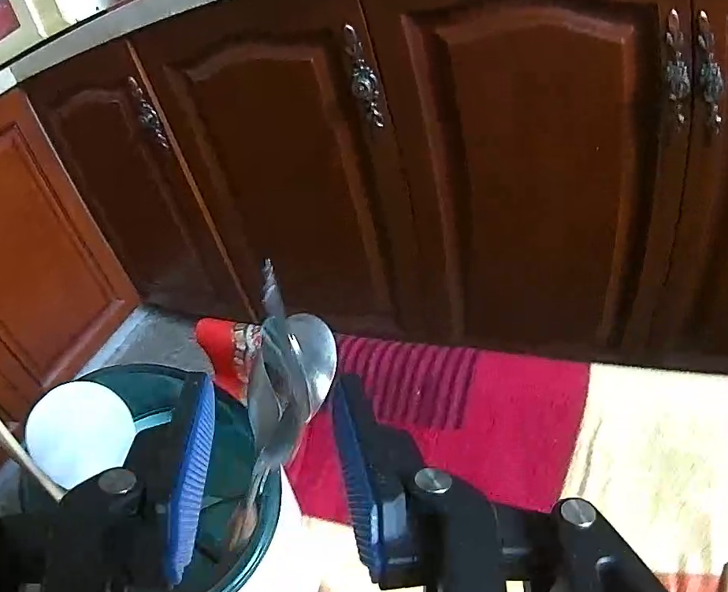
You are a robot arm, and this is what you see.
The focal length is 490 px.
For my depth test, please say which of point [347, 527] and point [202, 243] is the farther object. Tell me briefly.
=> Comparing point [202, 243] and point [347, 527], the more distant object is point [202, 243].
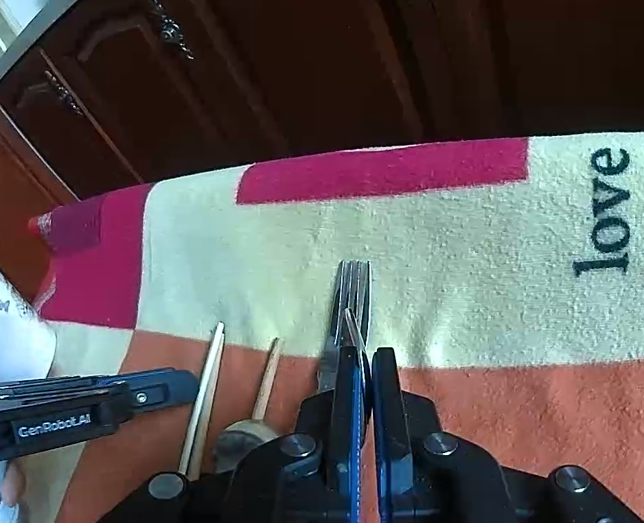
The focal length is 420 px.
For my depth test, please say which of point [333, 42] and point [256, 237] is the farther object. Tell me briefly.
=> Comparing point [256, 237] and point [333, 42], the more distant object is point [333, 42].
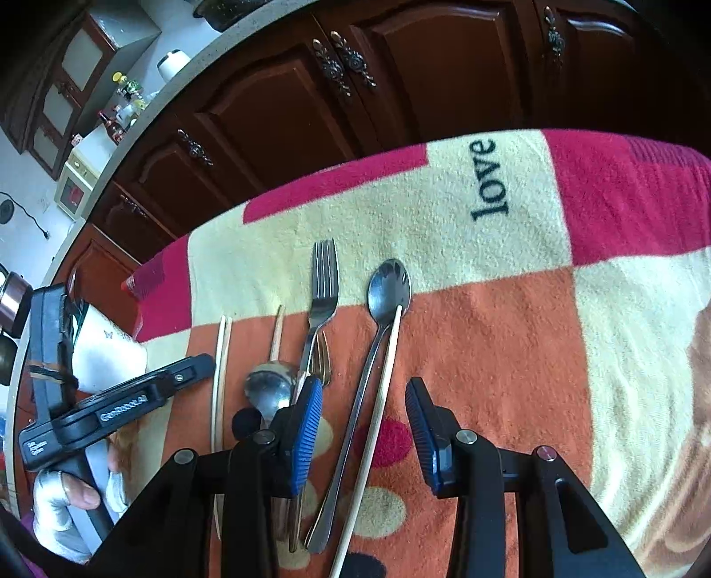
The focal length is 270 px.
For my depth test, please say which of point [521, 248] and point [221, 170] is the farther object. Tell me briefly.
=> Comparing point [221, 170] and point [521, 248], the more distant object is point [221, 170].
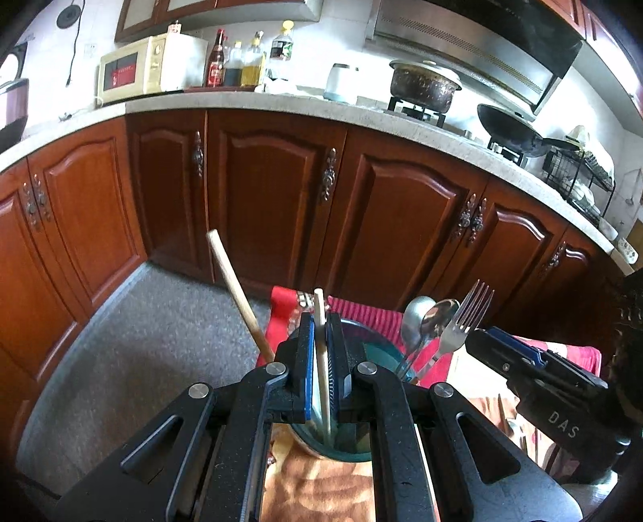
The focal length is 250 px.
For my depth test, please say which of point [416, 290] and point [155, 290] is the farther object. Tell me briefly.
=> Comparing point [155, 290] and point [416, 290], the more distant object is point [155, 290].
